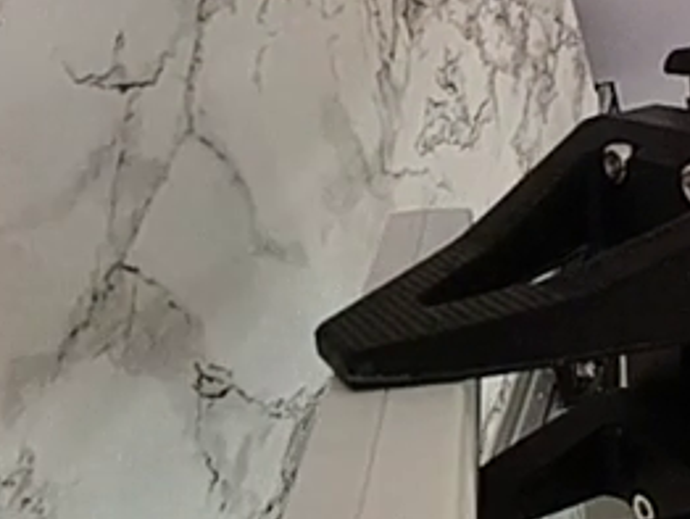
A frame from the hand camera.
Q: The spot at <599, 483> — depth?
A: 171mm
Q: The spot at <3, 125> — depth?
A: 153mm
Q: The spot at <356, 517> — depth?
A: 89mm
